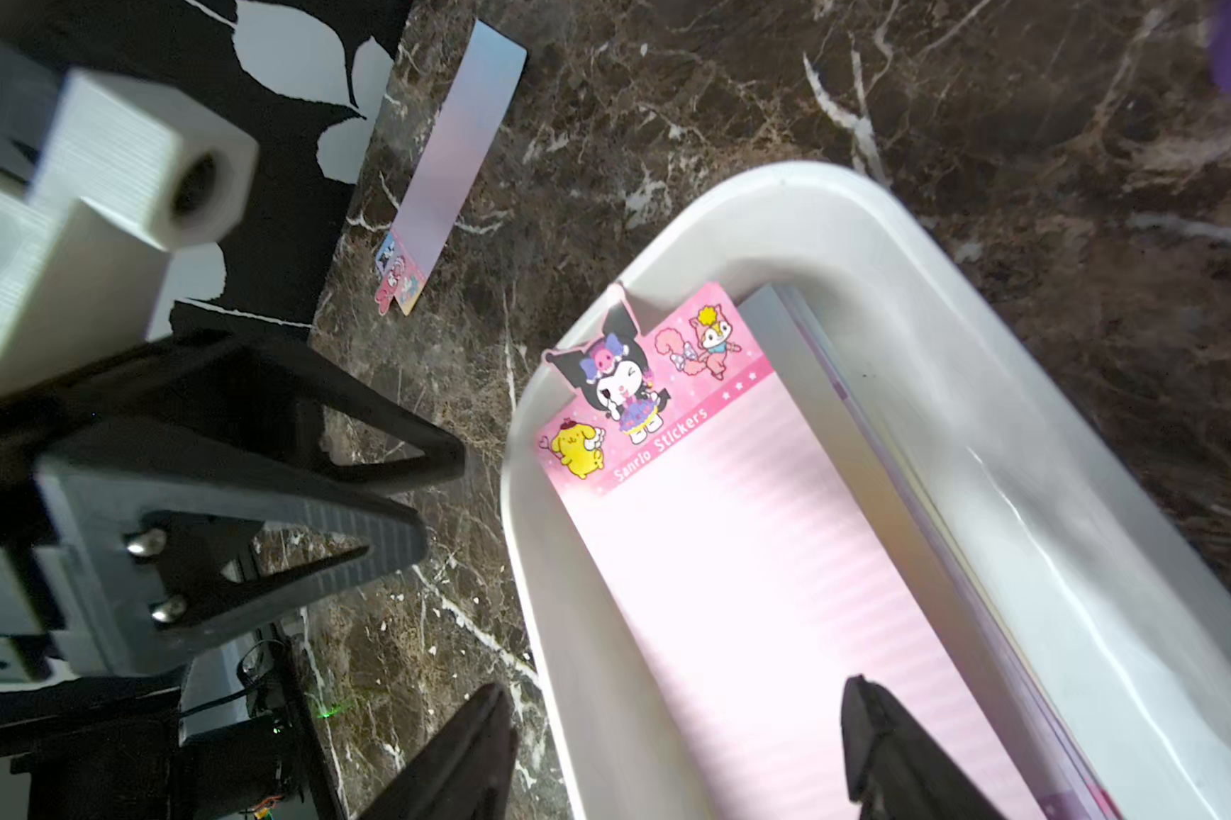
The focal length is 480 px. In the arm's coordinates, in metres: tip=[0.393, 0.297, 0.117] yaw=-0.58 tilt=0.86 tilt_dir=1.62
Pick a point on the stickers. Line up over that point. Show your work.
Stickers: pixel (737, 581)
Spot straight below the gripper: (802, 638)
Error right in the image ≈ -0.019 m
Error up in the image ≈ 0.016 m
Image right, in the arm's axes = (cos(yaw), sin(yaw)) = (cos(-0.58), sin(-0.58)) = (0.836, -0.548)
Image up, in the arm's axes = (-sin(yaw), cos(yaw)) = (0.548, 0.836)
Move = error right × image right + error up × image up = -0.019 × (0.836, -0.548) + 0.016 × (0.548, 0.836) = (-0.007, 0.024) m
Goal = tip + move = (0.393, 0.297) + (-0.007, 0.024) = (0.386, 0.321) m
Distance to move = √((-0.007)² + 0.024²) = 0.025 m
Already lined up (within 0.02 m)? 0.025 ≥ 0.02, so no
